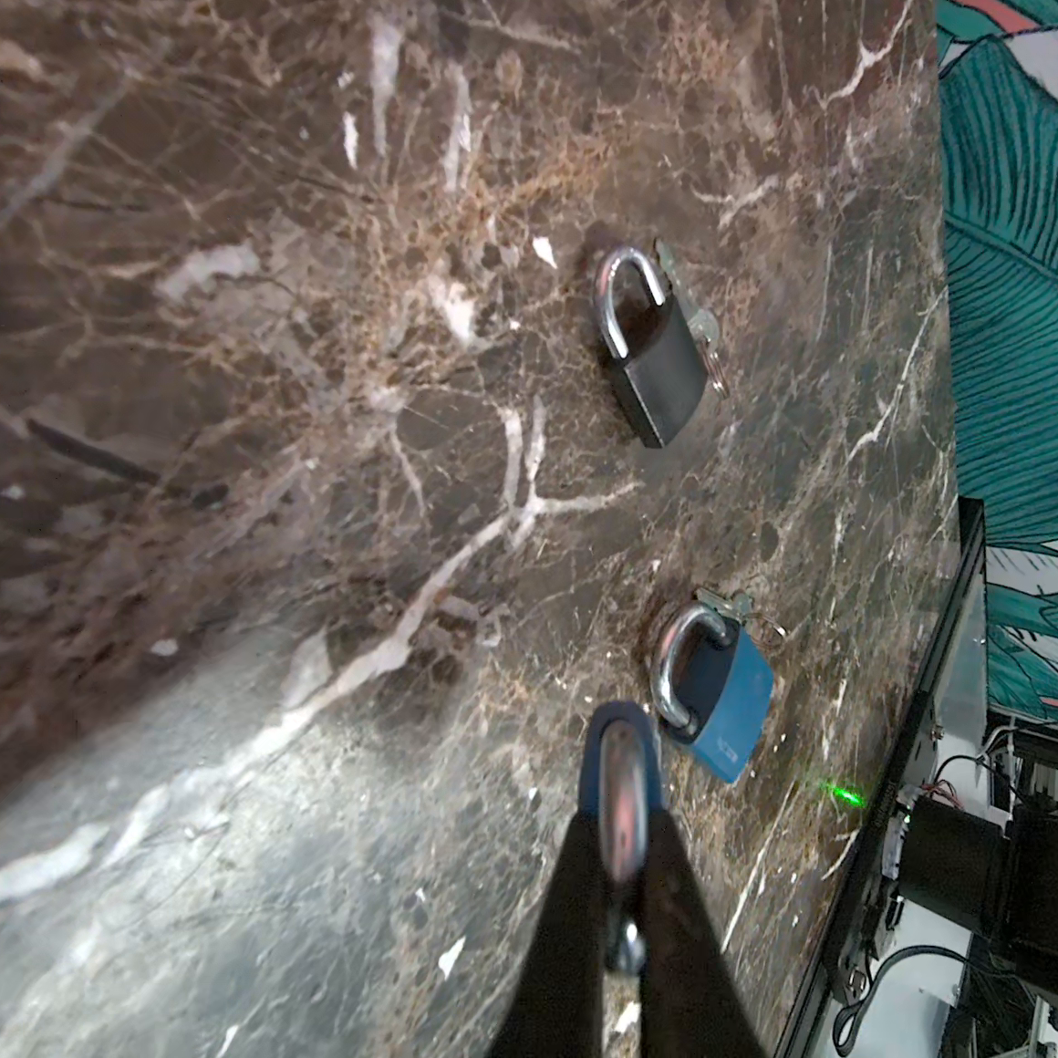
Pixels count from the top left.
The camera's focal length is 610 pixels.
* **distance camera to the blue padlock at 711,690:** 20.9 cm
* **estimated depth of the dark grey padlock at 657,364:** 17.1 cm
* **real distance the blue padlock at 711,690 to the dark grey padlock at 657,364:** 10.6 cm
